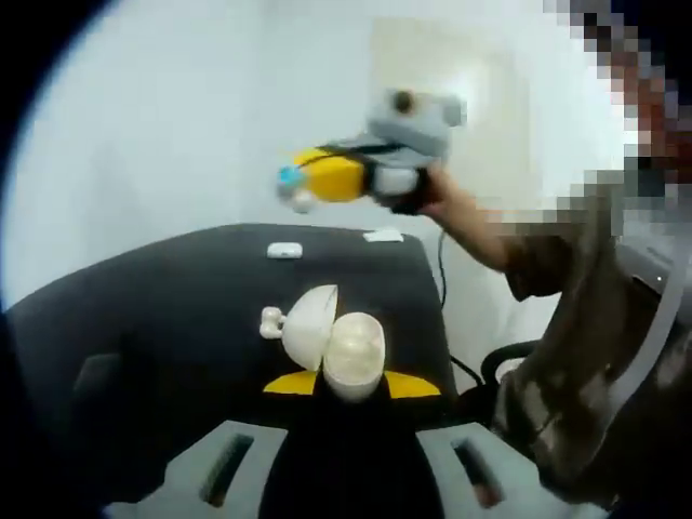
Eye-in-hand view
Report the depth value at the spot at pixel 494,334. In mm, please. 743
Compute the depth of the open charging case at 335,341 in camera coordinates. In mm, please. 107
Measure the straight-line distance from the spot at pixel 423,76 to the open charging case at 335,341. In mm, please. 868
